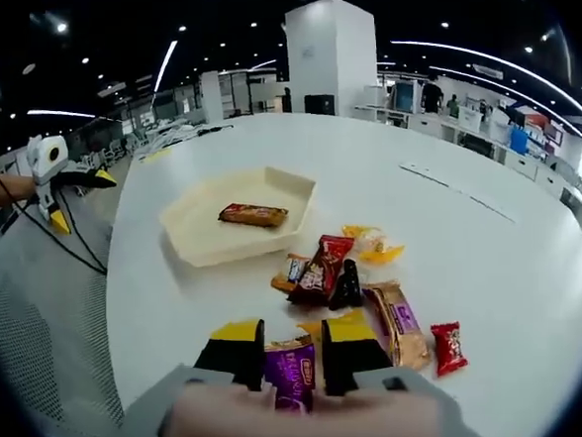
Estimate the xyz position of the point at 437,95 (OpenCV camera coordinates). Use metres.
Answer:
(2.962, -2.552, 2.910)

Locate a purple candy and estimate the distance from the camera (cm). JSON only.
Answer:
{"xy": [290, 369], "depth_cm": 11.0}

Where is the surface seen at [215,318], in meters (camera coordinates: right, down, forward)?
(-0.066, 0.086, 0.157)

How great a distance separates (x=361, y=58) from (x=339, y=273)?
3.458m

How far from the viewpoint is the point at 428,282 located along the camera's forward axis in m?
0.165

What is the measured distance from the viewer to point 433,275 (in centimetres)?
17.1

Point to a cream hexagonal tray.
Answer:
(204,252)

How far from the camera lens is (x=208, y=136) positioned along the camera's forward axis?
96.9cm

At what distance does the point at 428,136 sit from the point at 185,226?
3.357ft

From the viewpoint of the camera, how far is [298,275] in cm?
18.0

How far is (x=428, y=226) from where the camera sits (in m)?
0.237

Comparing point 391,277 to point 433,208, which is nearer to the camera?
point 391,277

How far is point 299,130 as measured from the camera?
81.2 centimetres

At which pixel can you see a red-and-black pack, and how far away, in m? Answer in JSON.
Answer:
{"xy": [320, 267], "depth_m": 0.183}

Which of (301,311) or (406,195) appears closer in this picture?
(301,311)

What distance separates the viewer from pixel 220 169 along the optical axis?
1.543 ft

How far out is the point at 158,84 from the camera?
4428mm

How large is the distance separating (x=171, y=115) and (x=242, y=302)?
23.100 ft

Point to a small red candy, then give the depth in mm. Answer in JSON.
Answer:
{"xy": [446, 347], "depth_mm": 99}

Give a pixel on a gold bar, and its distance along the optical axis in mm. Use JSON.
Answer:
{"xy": [394, 323], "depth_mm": 122}

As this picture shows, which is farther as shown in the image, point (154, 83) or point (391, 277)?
point (154, 83)

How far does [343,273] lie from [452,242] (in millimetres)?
162
